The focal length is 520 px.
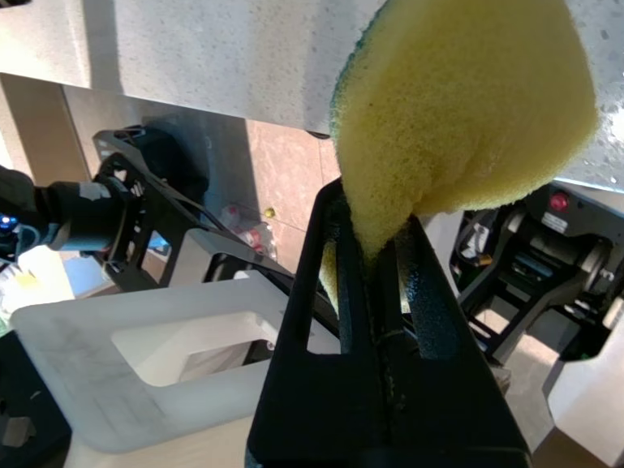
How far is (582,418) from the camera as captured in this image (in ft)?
3.415

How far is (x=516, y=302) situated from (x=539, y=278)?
6.3 centimetres

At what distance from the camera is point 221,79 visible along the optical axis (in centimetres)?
42.1

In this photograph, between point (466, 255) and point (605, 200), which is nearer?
point (605, 200)

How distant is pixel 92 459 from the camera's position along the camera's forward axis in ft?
0.925

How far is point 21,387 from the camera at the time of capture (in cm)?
30.8

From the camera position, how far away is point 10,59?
0.881 metres

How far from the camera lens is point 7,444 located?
30.1 centimetres

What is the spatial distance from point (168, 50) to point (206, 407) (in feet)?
1.028

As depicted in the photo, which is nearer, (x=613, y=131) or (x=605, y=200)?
(x=613, y=131)

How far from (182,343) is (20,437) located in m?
0.155

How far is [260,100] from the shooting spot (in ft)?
1.290

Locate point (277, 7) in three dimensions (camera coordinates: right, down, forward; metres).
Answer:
(-0.024, -0.152, 0.342)

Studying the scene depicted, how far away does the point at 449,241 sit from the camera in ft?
3.746

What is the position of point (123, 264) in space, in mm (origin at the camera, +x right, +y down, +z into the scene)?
(-255, 40, 700)

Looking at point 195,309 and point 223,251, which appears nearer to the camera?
point 195,309

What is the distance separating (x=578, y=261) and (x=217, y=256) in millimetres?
719
